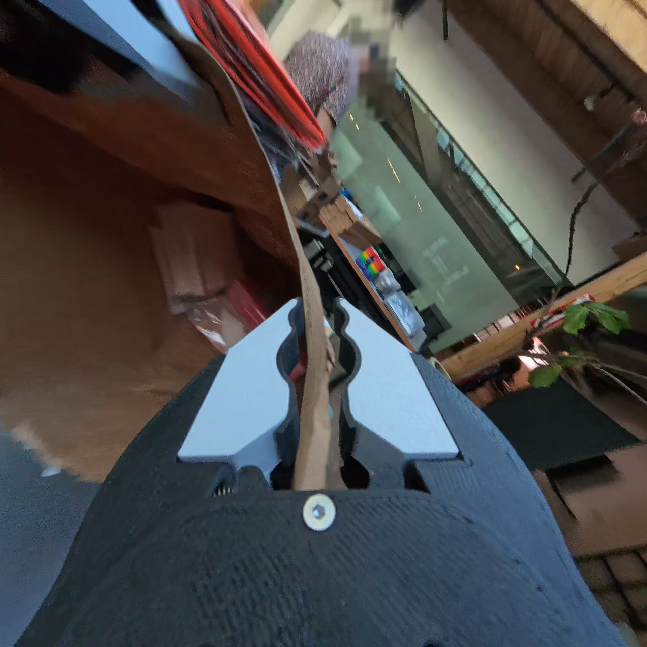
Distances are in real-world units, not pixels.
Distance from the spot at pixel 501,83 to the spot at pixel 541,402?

3.975m

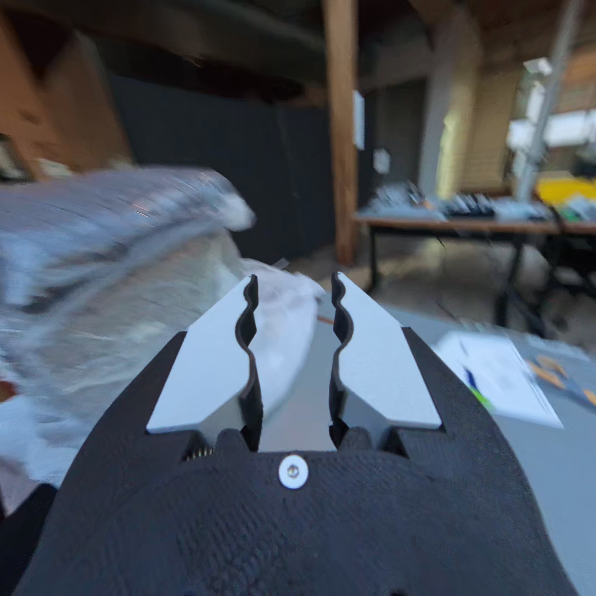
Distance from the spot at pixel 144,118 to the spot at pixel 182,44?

1.898m

